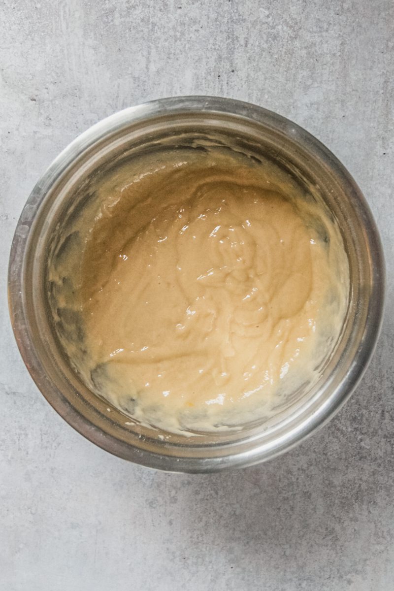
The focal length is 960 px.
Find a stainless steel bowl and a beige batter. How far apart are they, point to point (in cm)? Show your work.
Stainless steel bowl: at (177, 132), depth ≈ 62.7 cm
Beige batter: at (207, 288), depth ≈ 65.2 cm
Gap in the image plane ≈ 10.4 cm
Depth gap = 65.2 - 62.7 = 2.5 cm
Total distance = sqrt(gap in the image plane^2 + depth gap^2) = sqrt(10.4^2 + 2.5^2) = 10.7 cm
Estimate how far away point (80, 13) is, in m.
0.70
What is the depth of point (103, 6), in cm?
70.2
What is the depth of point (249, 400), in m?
0.65
